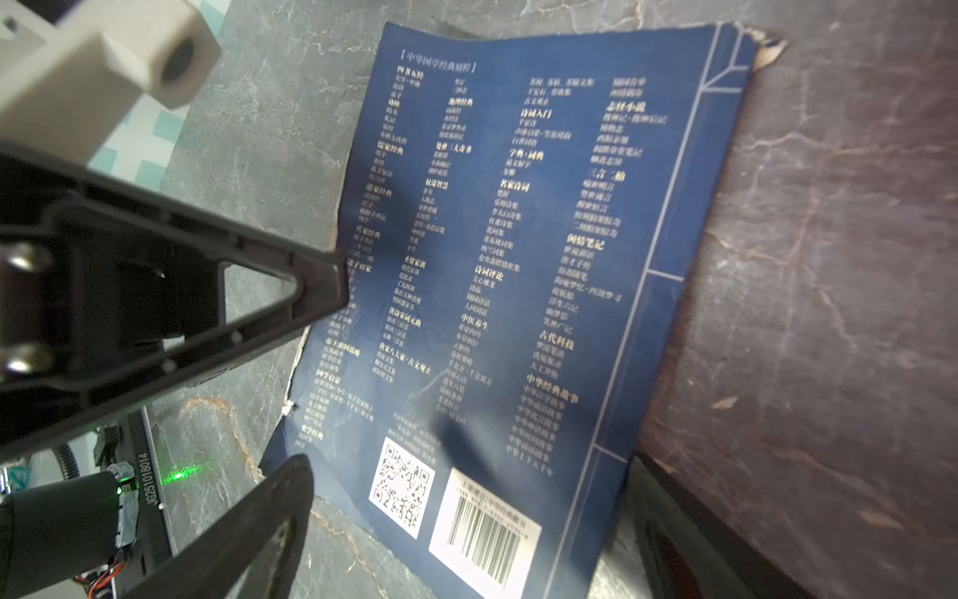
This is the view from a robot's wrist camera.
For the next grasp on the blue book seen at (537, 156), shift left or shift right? right
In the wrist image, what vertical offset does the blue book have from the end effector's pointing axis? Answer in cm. 7.3 cm up
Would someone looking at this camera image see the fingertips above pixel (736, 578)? yes
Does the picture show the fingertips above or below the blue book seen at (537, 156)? below
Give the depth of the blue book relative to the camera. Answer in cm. 12.6 cm
